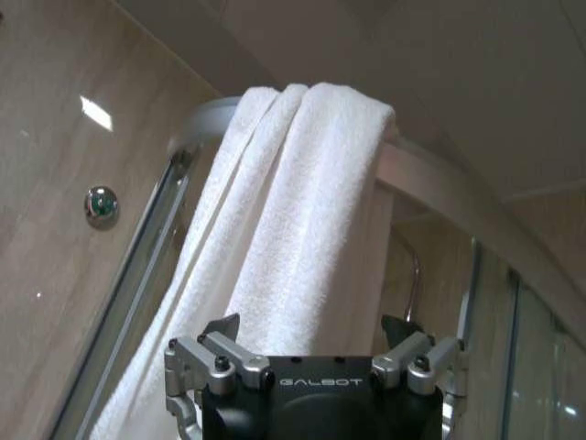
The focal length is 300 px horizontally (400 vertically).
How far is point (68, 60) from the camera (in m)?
0.928
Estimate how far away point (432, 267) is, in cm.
104.8
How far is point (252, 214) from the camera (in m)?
0.360
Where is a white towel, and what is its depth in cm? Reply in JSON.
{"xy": [286, 245], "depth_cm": 33.0}
